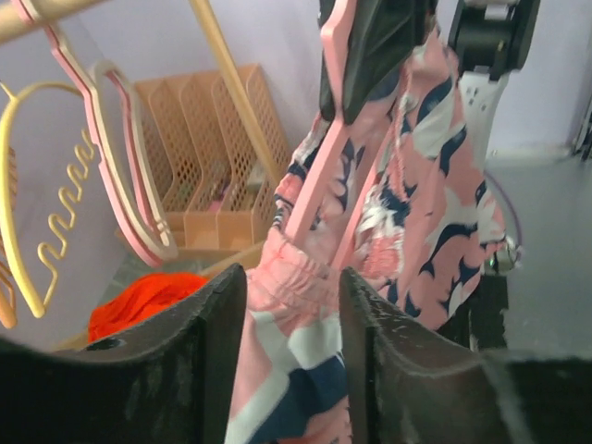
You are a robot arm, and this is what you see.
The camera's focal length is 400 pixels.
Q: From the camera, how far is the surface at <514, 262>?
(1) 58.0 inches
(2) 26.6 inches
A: 2
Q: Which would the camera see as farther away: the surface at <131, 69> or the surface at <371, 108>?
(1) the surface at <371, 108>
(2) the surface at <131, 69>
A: 2
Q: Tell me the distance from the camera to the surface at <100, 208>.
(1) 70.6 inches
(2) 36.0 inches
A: 2
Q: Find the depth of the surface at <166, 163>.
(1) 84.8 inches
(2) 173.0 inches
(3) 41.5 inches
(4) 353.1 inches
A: 3
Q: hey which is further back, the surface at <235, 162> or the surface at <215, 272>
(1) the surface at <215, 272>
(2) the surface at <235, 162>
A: 2
